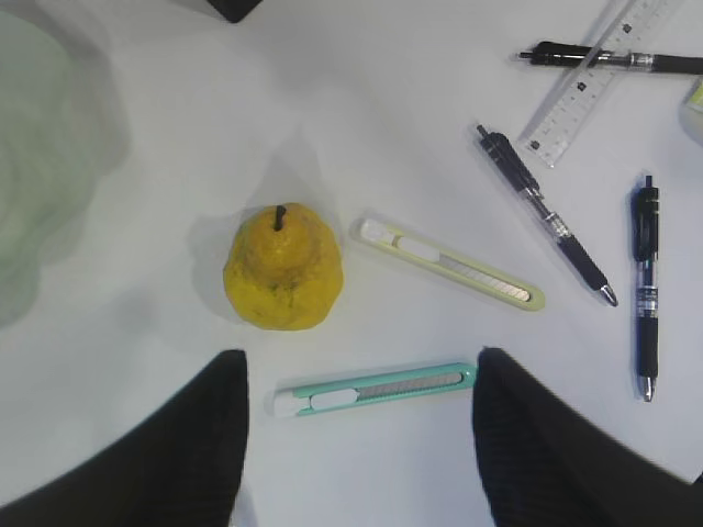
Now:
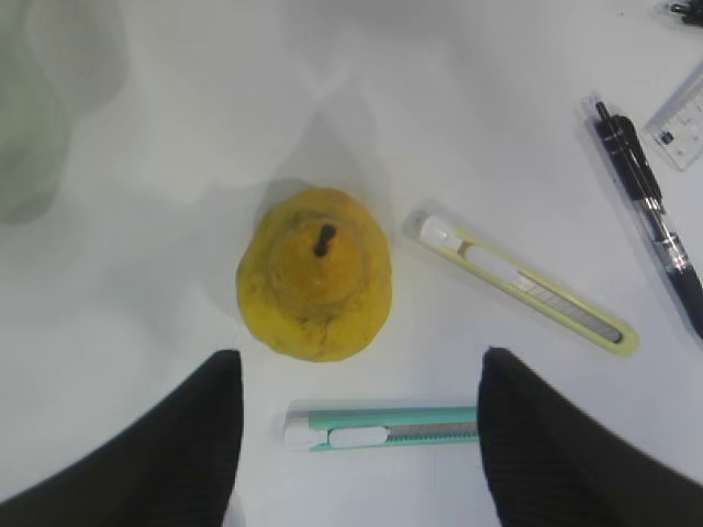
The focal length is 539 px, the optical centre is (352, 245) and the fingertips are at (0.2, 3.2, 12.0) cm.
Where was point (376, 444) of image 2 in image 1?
[348, 404]
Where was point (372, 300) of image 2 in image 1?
[325, 272]
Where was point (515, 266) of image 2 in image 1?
[438, 250]
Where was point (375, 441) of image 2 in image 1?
[347, 402]
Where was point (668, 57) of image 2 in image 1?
[525, 89]
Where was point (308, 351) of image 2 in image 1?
[281, 315]
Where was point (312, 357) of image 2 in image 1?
[286, 323]
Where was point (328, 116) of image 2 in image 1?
[283, 157]
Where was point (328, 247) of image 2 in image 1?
[282, 223]
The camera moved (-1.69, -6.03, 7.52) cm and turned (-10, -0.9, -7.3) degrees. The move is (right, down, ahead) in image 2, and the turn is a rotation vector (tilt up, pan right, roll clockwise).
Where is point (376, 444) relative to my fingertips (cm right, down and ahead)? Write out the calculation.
Match in image 1: (348, 404)
Lens distortion: small
With the camera's turn undone = (348, 404) rotated by (10, 0.9, 7.3) degrees = (343, 305)
Parallax in y = 305 - 444 = -139 px
Pixels from centre = 305 - 245 = 60 px
Depth = (focal length * move down - pixels from centre * move ahead) / parallax = (539 * (-6.03) - 60 * 7.52) / (-139) = (-3250.17 - 451.2) / (-139) = -3701.37 / (-139) = 26.6 cm
Right of the camera = (x - centre x) * depth / focal length = (376 - 352) * 26.6 / 539 = 1.2 cm
Down from the camera = (y - centre y) * depth / focal length = (444 - 245) * 26.6 / 539 = 9.8 cm
From the fingertips = (right, down, depth) - fingertips = (1.2, 9.8, 26.6) - (0.2, 3.2, 12.0) = (1.0, 6.6, 14.6) cm
Between the fingers? no
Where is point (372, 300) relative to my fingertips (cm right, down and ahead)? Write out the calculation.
Match in image 1: (325, 272)
Lens distortion: small
With the camera's turn undone = (325, 272) rotated by (10, 0.9, 7.3) degrees = (336, 175)
Parallax in y = 175 - 300 = -125 px
Pixels from centre = 175 - 245 = -70 px
Depth = (focal length * move down - pixels from centre * move ahead) / parallax = (539 * (-6.03) - (-70) * 7.52) / (-125) = (-3250.17 - (-526.4)) / (-125) = -2723.77 / (-125) = 21.8 cm
Right of the camera = (x - centre x) * depth / focal length = (372 - 352) * 21.8 / 539 = 0.8 cm
Down from the camera = (y - centre y) * depth / focal length = (300 - 245) * 21.8 / 539 = 2.2 cm
From the fingertips = (right, down, depth) - fingertips = (0.8, 2.2, 21.8) - (0.2, 3.2, 12.0) = (0.6, -1.0, 9.8) cm
Between the fingers? no
